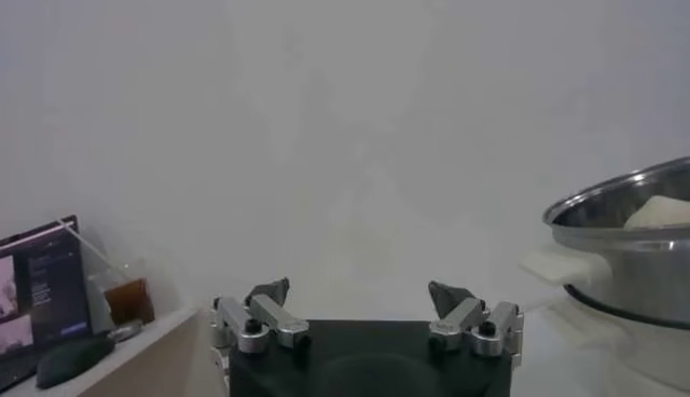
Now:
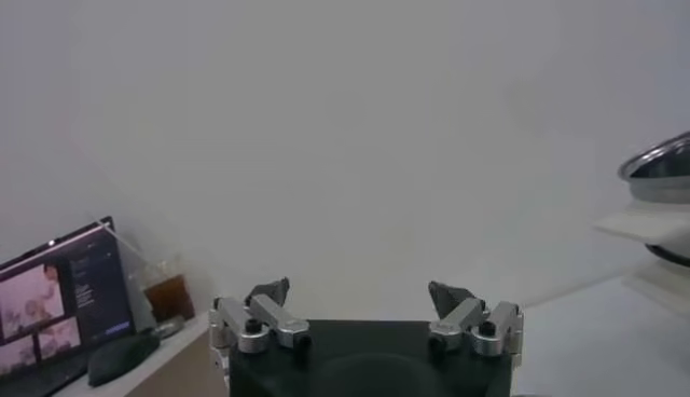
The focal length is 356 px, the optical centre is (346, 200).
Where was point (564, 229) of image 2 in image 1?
[510, 255]
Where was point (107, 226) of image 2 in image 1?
[69, 225]
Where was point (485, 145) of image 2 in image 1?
[443, 172]
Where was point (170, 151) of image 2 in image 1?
[141, 155]
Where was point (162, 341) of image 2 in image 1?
[117, 344]
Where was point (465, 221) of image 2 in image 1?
[420, 242]
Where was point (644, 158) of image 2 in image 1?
[567, 203]
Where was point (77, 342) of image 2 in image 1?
[29, 341]
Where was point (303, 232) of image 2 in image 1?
[267, 243]
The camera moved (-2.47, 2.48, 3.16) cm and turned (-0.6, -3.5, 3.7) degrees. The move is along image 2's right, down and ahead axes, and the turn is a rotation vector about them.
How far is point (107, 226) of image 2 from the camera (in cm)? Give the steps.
Match in image 1: (69, 225)
Lens distortion: small
Without the rotation = (69, 225) rotated by (0.6, 3.5, -3.7) degrees = (105, 237)
Shift in y = 237 - 226 = 11 px
Pixels from centre = 237 - 200 = 37 px
Depth = (focal length × move down - pixels from centre × move ahead) / shift = (356 × 2.48 - 37 × 3.16) / 11 = (882.88 - 116.92) / 11 = 765.96 / 11 = 69.6 cm
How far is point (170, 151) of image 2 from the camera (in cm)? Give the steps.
Match in image 1: (141, 155)
Lens distortion: small
Without the rotation = (141, 155) rotated by (0.6, 3.5, -3.7) degrees = (166, 165)
Shift in y = 165 - 151 = 14 px
Pixels from centre = 165 - 200 = -35 px
Depth = (focal length × move down - pixels from centre × move ahead) / shift = (356 × 2.48 - (-35) × 3.16) / 14 = (882.88 - (-110.6)) / 14 = 993.48 / 14 = 71.0 cm
